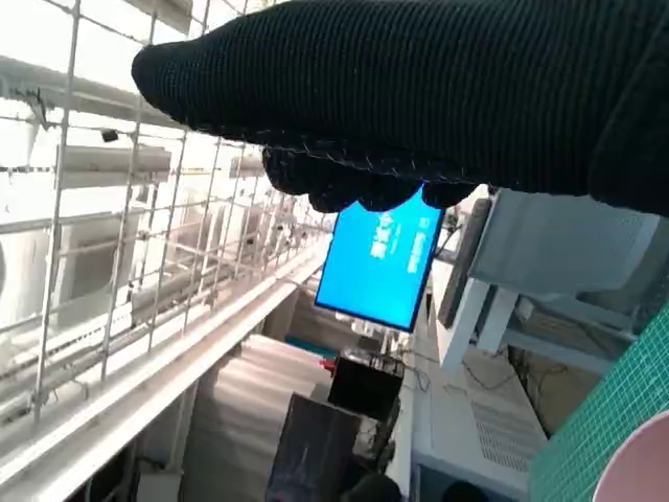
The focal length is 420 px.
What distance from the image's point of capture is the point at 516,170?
0.060 metres

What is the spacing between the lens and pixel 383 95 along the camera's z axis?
0.203 ft

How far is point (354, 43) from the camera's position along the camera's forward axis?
6.1 centimetres

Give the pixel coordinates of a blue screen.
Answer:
(382, 260)

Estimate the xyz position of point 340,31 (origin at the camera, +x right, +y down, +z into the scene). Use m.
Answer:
(0.001, -0.032, 0.062)

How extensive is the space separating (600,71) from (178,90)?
0.065 m

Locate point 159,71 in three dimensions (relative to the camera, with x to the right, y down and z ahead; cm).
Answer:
(-3.2, -3.3, 7.7)

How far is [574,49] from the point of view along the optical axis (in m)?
0.053

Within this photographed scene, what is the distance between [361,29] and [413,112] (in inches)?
0.56

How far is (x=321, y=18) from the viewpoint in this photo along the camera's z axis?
64mm

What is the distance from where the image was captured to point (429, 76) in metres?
0.059

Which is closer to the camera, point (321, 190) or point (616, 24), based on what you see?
point (616, 24)

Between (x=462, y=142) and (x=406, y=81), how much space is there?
1.2 cm

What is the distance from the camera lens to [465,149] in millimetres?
62

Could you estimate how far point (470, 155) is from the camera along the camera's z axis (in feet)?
0.203
